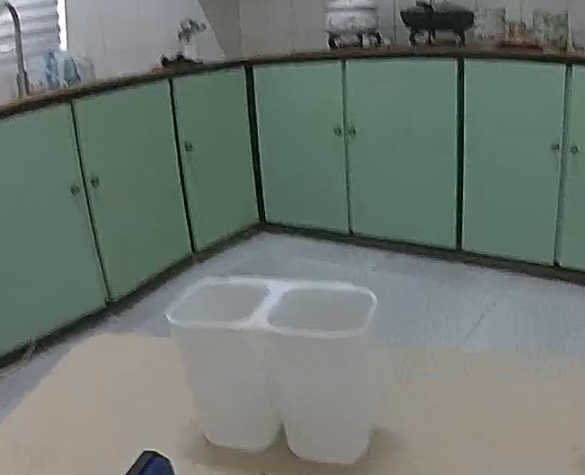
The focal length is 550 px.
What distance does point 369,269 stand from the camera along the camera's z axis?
203.0 centimetres

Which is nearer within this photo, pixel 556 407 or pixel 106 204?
pixel 556 407

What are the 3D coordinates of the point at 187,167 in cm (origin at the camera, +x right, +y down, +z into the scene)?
(-41.5, -27.5, 212.7)

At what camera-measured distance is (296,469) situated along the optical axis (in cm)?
40.0

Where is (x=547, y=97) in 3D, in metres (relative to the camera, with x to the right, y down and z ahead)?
(0.794, -0.468, 1.592)

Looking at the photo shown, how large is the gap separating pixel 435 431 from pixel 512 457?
0.069m

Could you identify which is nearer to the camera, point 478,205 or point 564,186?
point 564,186

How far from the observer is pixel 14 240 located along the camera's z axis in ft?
5.114

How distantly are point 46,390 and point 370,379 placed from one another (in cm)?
36.5

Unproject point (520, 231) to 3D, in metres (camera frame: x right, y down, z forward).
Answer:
(0.786, -0.031, 1.801)

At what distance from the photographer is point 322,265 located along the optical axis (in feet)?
6.950

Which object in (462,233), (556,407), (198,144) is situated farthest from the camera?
(198,144)

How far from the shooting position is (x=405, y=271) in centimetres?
197.7

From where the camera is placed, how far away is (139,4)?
7.883ft

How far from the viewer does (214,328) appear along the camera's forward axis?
0.379 meters

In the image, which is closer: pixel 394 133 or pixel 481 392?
pixel 481 392

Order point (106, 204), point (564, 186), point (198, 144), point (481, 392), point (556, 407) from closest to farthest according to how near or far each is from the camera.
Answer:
1. point (556, 407)
2. point (481, 392)
3. point (564, 186)
4. point (106, 204)
5. point (198, 144)

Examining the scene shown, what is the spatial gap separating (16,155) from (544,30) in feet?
5.629

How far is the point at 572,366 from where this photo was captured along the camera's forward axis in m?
0.469

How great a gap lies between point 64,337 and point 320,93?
1.310m

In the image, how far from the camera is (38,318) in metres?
1.650

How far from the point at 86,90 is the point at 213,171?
704mm

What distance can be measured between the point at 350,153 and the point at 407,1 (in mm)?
834
